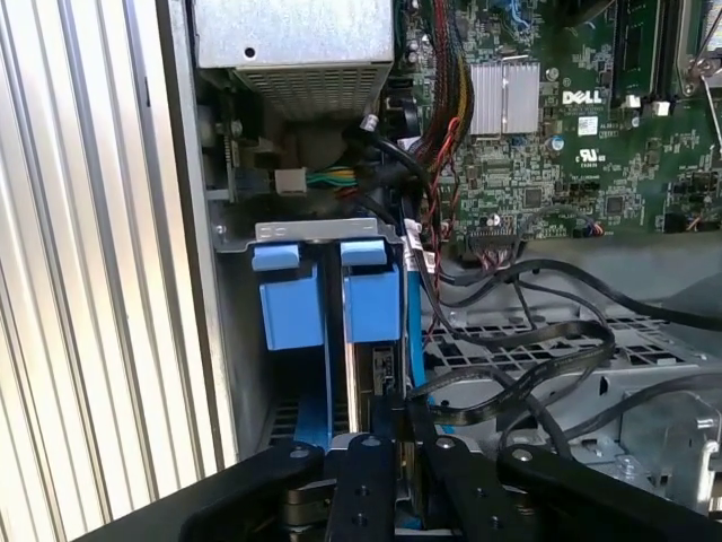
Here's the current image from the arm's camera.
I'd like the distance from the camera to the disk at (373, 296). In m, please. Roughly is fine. About 0.17 m.
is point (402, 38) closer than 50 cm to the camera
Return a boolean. true
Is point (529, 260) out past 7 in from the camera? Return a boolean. true
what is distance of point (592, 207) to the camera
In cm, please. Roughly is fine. 31 cm from the camera.
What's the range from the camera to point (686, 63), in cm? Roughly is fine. The camera is 29 cm from point (686, 63).
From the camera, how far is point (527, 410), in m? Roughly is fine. Roughly 0.24 m.
